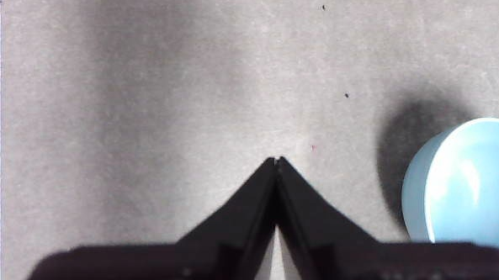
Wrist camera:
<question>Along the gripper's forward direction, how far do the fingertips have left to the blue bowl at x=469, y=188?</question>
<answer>I'd say 167 millimeters.</answer>
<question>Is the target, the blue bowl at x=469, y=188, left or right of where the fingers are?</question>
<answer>Looks like right.</answer>
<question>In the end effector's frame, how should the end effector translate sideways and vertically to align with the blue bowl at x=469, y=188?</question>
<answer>You'd move 161 millimeters right and 117 millimeters down.</answer>
